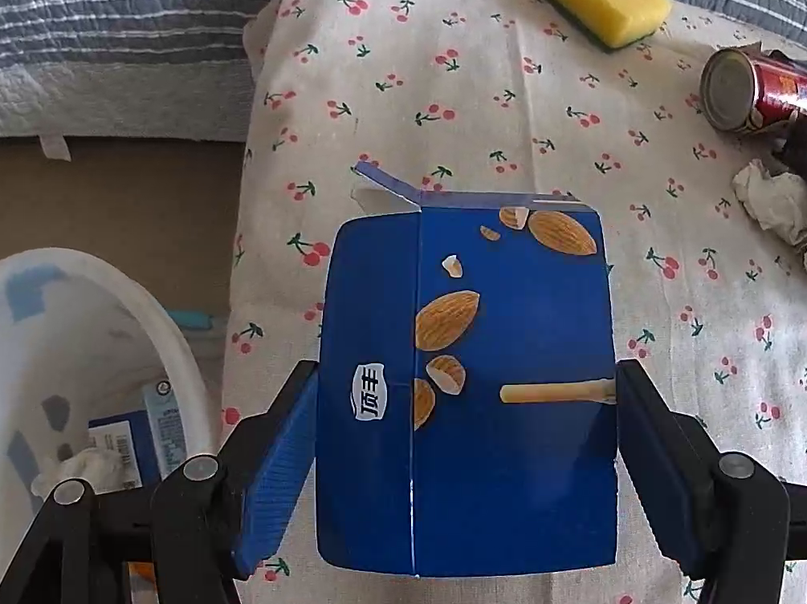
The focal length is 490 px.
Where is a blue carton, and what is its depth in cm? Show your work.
Pixel: (466, 415)
Edge pixels: (319, 369), (613, 369)
Span in the image = 613 - 319 = 294 px
Actual span ≈ 6.6 cm
Distance from the camera = focal length · actual span / span in the image = 490 · 6.6 / 294 = 11.0 cm
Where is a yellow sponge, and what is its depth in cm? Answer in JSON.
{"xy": [617, 9], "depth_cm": 25.1}
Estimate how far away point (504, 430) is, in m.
0.101
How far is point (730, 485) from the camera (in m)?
0.066
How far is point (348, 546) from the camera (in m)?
0.089
